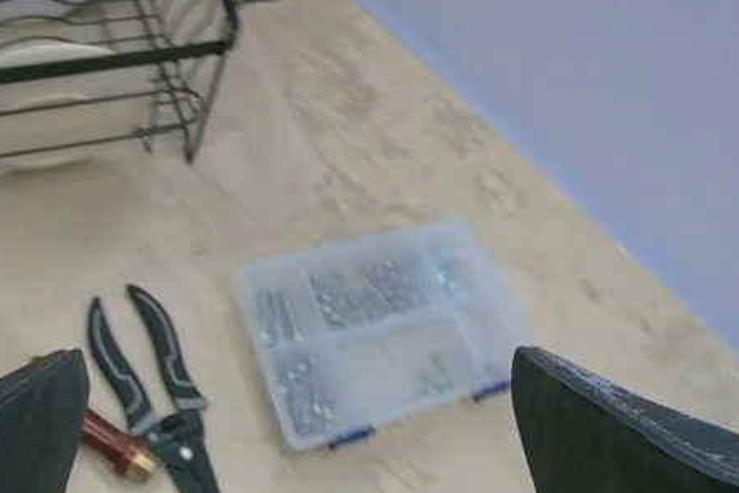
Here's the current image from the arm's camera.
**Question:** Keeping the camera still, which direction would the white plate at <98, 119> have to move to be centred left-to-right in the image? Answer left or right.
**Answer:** right

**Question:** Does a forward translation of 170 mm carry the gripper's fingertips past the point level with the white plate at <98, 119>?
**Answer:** no

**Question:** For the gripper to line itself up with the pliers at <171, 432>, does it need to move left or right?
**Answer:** left

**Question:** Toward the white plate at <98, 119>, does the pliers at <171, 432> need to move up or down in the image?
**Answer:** up

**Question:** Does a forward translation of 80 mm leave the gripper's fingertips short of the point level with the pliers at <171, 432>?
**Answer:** yes

